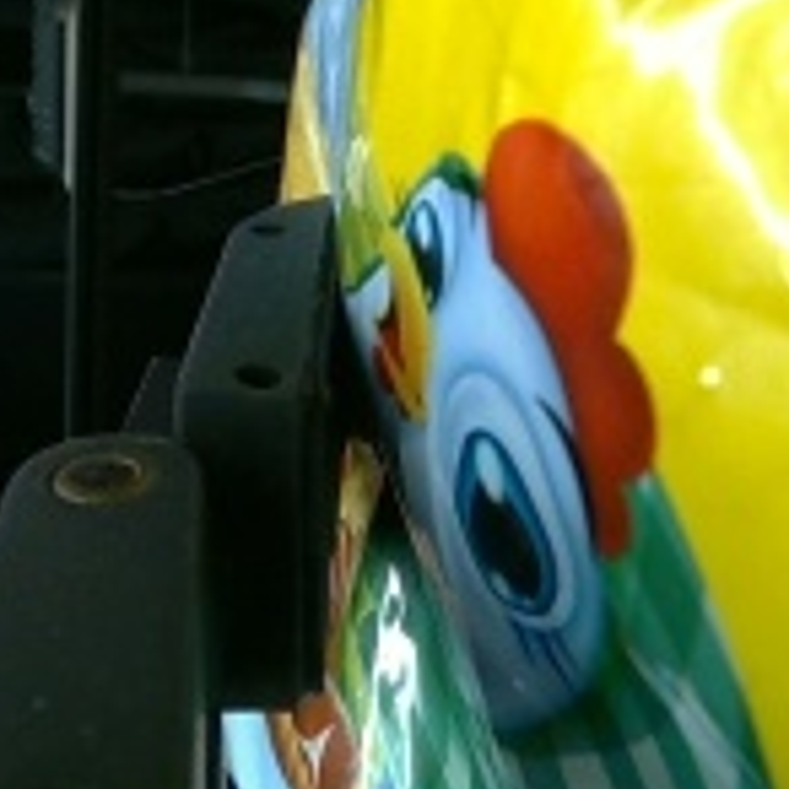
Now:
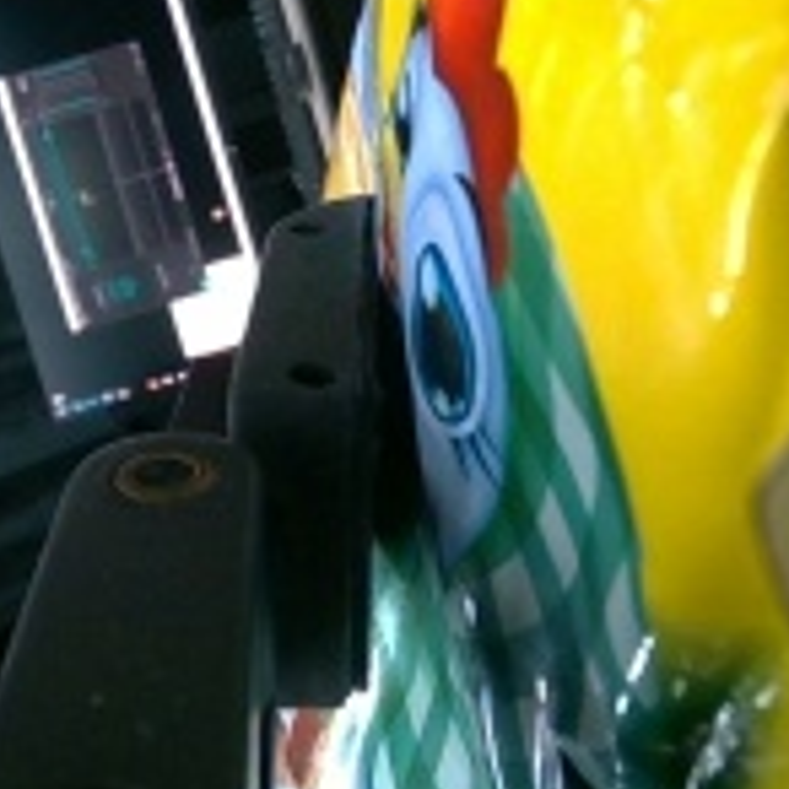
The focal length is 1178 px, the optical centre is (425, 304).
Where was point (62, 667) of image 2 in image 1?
on the gripper
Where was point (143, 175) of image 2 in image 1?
out of view
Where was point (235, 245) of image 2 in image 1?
out of view
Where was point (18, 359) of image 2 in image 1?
out of view
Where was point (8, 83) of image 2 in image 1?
out of view
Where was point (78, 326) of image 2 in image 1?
out of view
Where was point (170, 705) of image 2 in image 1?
on the gripper
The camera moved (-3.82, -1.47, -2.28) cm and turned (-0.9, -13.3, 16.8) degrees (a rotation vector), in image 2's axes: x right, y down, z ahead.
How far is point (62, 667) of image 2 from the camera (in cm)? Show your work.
Match in image 1: it moves with the camera, so can't triangulate
Estimated depth ≈ 6.0 cm
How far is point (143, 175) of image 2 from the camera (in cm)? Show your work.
Match in image 1: out of view, so can't triangulate
Estimated depth ≈ 181.8 cm
